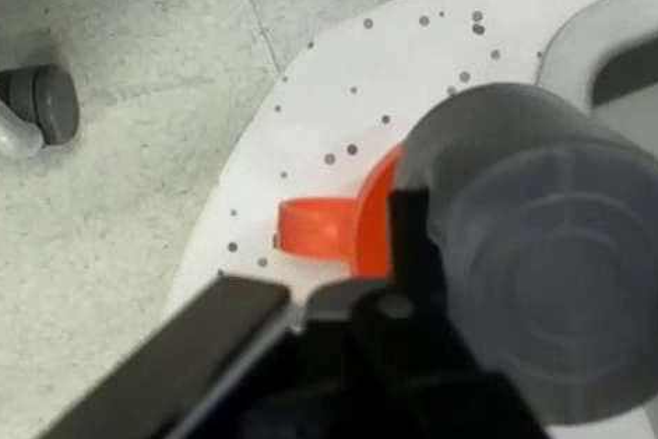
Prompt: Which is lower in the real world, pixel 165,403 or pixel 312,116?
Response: pixel 312,116

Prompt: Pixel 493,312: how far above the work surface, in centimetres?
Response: roughly 12.9 cm

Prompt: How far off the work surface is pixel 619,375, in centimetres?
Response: roughly 12.9 cm

